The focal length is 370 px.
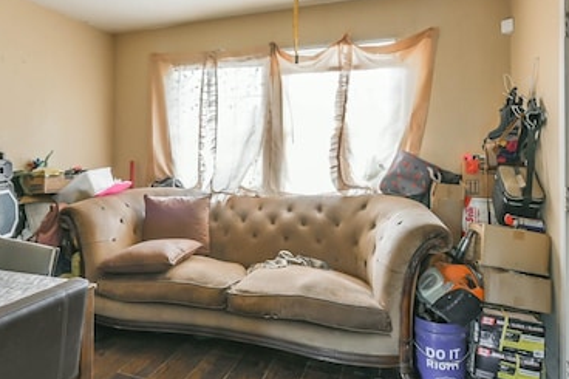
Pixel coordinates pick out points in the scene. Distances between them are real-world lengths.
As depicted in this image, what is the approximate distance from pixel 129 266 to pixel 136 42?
2421 mm

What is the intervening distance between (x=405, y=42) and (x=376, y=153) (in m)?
0.88

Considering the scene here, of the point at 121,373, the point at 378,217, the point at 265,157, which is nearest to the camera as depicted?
the point at 121,373

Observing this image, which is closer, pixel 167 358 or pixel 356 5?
pixel 167 358

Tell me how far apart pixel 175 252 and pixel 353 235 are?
1.23 meters

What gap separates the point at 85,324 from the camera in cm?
120

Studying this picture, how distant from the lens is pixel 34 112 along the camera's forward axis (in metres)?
2.87

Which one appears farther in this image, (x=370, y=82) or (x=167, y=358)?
(x=370, y=82)

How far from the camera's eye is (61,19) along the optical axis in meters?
3.04

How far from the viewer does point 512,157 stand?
7.67 ft

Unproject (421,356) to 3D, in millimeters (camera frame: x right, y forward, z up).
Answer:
(688, 2174, -849)

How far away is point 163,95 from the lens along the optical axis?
3.47 m

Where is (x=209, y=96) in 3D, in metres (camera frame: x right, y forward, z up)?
(-0.72, 3.34, 0.88)

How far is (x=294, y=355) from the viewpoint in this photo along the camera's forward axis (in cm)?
244

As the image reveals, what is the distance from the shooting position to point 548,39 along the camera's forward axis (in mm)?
2030

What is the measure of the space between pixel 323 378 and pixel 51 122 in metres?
2.88

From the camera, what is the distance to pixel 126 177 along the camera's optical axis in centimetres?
379

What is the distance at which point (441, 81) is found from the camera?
288cm

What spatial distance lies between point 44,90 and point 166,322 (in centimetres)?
221

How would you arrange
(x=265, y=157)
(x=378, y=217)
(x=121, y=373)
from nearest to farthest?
(x=121, y=373), (x=378, y=217), (x=265, y=157)

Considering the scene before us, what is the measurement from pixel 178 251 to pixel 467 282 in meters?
1.70

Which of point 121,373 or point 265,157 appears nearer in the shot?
point 121,373

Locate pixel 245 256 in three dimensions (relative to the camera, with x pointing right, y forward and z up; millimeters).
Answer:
(-324, 2896, -482)
